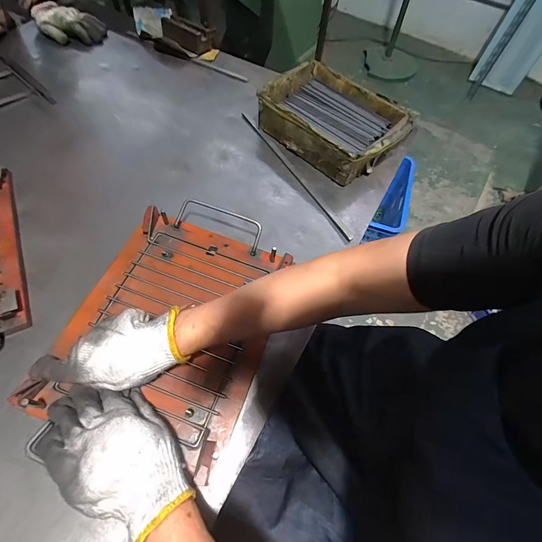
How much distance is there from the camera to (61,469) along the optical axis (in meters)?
0.292

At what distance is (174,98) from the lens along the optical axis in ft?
2.146

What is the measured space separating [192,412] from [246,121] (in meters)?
0.552

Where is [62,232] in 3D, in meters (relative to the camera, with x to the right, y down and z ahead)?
(-0.315, -0.058, 0.478)

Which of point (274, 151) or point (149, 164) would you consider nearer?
point (149, 164)

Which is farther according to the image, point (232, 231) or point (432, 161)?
point (432, 161)

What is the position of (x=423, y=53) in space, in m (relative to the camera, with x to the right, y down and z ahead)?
(0.919, -1.311, 1.909)

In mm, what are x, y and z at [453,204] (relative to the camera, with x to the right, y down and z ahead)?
(894, -326, 1549)

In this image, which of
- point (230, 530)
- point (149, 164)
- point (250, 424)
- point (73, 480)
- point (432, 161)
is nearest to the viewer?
point (73, 480)

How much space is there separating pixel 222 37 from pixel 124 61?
75.13 inches

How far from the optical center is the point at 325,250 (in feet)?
1.706

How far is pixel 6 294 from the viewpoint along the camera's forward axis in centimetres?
41.1

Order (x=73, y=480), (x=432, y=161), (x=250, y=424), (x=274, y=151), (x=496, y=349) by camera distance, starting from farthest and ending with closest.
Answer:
(x=432, y=161), (x=274, y=151), (x=250, y=424), (x=73, y=480), (x=496, y=349)

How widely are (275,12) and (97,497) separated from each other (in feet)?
9.092

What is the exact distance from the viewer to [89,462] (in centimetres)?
28.4

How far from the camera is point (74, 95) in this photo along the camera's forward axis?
0.651 m

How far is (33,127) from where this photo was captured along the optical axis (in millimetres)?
603

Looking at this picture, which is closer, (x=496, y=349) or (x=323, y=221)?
(x=496, y=349)

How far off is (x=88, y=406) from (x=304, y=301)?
250mm

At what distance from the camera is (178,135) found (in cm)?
61.1

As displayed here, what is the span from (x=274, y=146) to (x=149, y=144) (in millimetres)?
232

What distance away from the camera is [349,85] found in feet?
2.032

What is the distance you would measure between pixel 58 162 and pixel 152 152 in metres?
0.159
